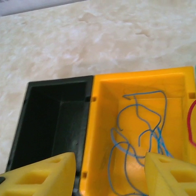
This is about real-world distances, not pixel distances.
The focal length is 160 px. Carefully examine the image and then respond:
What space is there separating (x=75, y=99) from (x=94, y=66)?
7.7cm

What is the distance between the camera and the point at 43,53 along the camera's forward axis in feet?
1.327

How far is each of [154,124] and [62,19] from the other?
0.348 metres

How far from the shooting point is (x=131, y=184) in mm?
221

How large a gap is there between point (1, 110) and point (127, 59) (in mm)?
320

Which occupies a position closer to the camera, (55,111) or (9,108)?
(55,111)

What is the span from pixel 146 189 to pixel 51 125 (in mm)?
189

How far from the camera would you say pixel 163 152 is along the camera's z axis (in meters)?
0.216

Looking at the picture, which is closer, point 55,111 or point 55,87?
point 55,87

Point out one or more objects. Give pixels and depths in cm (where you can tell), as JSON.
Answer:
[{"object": "black bin", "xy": [44, 123], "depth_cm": 28.2}, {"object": "blue wires", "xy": [159, 138]}, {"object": "yellow bin", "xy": [142, 73], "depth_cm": 18.9}]

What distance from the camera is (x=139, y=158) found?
22.8 centimetres

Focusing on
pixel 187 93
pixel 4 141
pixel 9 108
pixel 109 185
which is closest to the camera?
pixel 187 93

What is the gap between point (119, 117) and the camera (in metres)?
0.262

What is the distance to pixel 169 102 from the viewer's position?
23.6 cm

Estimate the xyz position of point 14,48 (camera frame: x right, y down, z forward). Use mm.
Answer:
(-231, -137, 463)

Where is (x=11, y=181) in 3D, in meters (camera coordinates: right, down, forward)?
(-0.033, 0.032, 0.064)

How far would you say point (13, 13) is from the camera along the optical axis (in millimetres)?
541

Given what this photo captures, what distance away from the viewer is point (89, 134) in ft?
0.627
